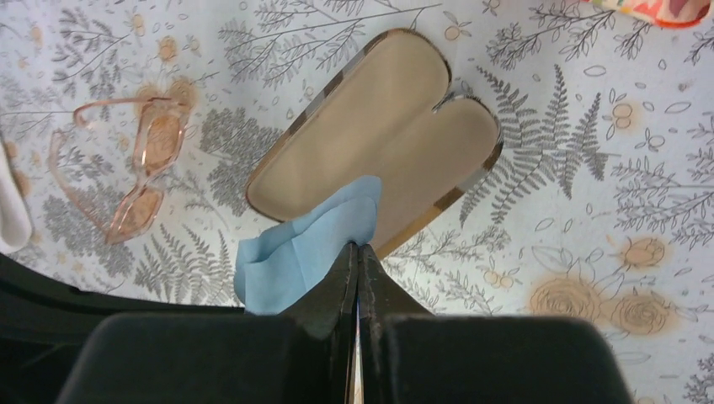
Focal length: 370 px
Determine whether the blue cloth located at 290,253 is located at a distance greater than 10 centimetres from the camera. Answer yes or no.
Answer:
yes
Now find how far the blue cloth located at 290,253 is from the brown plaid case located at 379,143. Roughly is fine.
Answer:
11 centimetres
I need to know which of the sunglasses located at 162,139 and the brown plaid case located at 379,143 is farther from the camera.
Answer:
the sunglasses
